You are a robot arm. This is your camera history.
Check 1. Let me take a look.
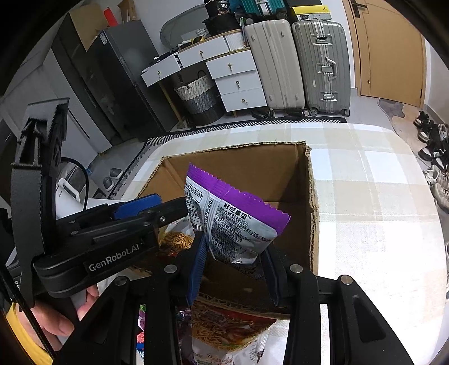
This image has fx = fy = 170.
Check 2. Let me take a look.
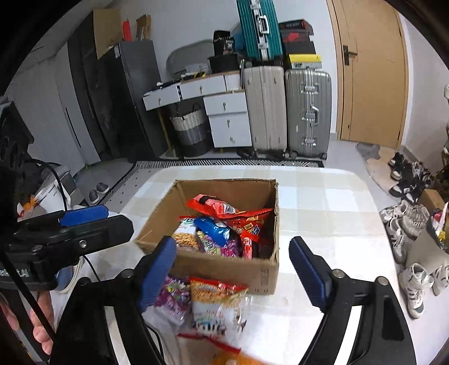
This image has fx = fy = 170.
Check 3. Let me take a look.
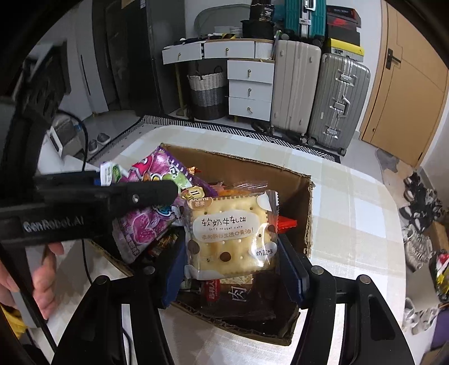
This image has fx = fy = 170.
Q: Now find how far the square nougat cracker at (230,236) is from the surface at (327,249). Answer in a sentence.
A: As the crow flies, the surface at (327,249) to the square nougat cracker at (230,236) is 187 millimetres.
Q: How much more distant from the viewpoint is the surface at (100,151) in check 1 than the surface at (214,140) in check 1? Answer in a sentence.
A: Along the optical axis, the surface at (100,151) in check 1 is offset behind the surface at (214,140) in check 1 by 2129 millimetres.
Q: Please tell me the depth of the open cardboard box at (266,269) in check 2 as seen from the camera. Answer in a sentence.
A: The photo places the open cardboard box at (266,269) in check 2 at a depth of 179 millimetres.
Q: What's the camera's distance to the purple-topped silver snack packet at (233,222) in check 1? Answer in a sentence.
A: Judging by eye, the purple-topped silver snack packet at (233,222) in check 1 is 96 millimetres from the camera.
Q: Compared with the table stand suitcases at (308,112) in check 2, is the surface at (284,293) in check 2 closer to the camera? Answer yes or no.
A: yes
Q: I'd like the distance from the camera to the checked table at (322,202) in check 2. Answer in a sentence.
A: The scene depth at the checked table at (322,202) in check 2 is 374 millimetres.
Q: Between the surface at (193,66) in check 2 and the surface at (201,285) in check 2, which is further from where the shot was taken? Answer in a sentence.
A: Comparing the surface at (201,285) in check 2 with the surface at (193,66) in check 2, the object at greater depth is the surface at (193,66) in check 2.
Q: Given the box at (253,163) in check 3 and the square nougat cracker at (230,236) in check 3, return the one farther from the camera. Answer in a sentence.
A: Between the box at (253,163) in check 3 and the square nougat cracker at (230,236) in check 3, the more distant from the lens is the box.
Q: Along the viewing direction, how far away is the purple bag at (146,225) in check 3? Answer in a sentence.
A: The purple bag at (146,225) in check 3 has a depth from the camera of 128 millimetres.
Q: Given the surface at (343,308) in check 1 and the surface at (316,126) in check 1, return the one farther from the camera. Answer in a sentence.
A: As for the surface at (343,308) in check 1 and the surface at (316,126) in check 1, the farther away is the surface at (316,126) in check 1.
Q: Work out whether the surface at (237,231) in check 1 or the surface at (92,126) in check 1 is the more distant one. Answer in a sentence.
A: Between the surface at (237,231) in check 1 and the surface at (92,126) in check 1, the object deeper in the scene is the surface at (92,126) in check 1.
